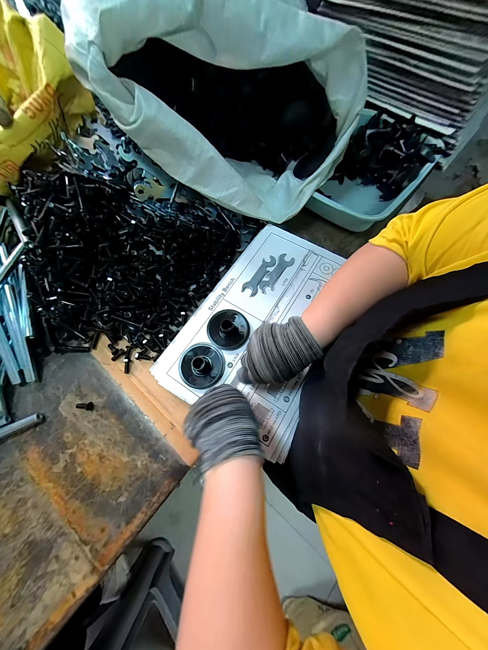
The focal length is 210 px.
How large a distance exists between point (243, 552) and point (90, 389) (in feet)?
1.120

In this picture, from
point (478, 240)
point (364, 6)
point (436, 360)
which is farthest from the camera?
point (364, 6)

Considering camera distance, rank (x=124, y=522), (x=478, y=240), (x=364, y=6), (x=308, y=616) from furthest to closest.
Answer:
1. (x=308, y=616)
2. (x=364, y=6)
3. (x=124, y=522)
4. (x=478, y=240)

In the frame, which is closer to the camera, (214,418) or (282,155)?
(214,418)

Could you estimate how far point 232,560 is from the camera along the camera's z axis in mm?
167

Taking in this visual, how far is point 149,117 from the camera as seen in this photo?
0.311 m

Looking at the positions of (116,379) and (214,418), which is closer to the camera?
(214,418)

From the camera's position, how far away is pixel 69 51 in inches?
11.79

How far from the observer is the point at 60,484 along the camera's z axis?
0.325 m

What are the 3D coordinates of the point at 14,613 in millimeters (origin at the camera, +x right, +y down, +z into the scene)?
(-300, 379, 281)

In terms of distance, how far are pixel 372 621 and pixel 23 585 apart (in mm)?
451

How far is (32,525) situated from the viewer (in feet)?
1.026

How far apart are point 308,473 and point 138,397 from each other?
0.942 feet

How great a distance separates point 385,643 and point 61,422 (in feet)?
1.474

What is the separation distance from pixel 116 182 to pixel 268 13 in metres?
0.331

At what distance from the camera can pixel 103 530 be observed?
303 millimetres

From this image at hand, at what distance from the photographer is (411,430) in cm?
14.1

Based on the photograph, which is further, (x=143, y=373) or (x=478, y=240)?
(x=143, y=373)

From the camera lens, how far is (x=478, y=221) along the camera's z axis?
0.612 ft

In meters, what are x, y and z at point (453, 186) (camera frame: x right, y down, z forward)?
(1.008, -0.667, 1.031)

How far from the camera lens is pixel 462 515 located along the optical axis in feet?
0.339

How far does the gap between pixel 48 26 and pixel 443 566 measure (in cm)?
80.3

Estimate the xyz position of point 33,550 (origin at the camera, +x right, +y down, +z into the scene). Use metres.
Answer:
(-0.297, 0.318, 0.303)
